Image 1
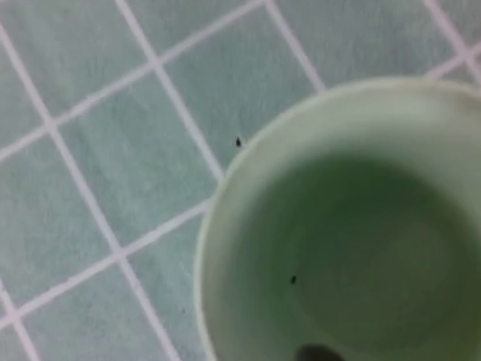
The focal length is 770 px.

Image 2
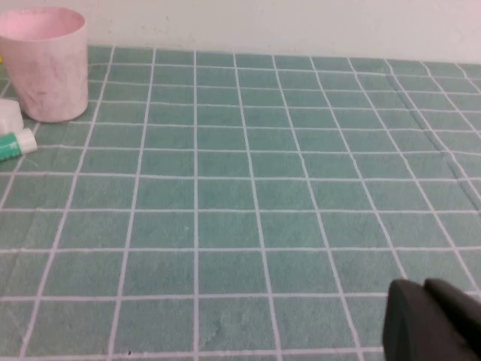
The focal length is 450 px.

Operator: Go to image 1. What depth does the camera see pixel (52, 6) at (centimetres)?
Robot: 27.7 centimetres
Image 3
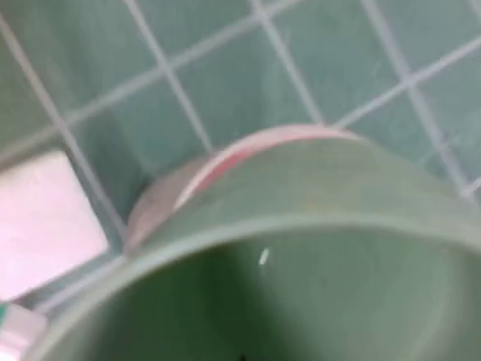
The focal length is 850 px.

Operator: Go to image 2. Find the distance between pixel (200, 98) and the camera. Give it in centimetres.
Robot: 48.6 centimetres
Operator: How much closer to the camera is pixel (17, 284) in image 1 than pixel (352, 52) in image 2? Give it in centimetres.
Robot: 32.1 centimetres
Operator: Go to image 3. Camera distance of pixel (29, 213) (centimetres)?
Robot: 25.7 centimetres
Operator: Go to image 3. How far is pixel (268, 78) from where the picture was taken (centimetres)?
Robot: 31.1 centimetres
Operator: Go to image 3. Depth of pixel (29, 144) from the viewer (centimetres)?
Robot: 28.3 centimetres
